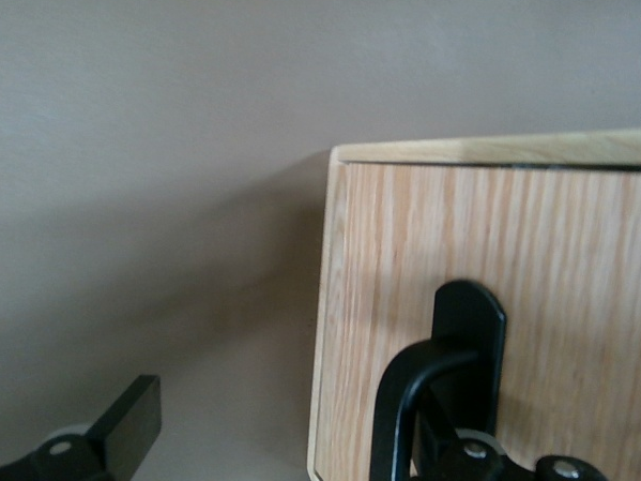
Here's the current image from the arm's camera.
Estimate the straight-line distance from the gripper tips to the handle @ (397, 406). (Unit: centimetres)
5.5 centimetres.

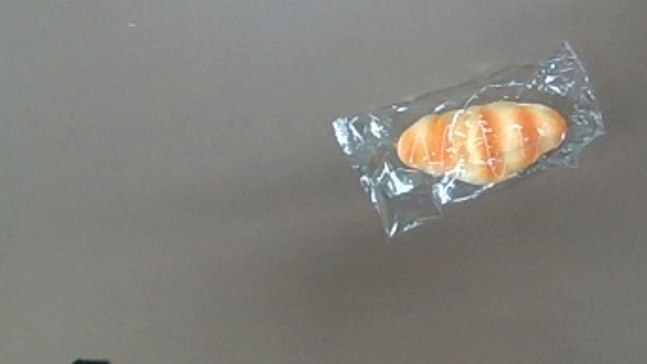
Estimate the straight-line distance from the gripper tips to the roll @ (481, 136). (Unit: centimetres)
42.7 centimetres.

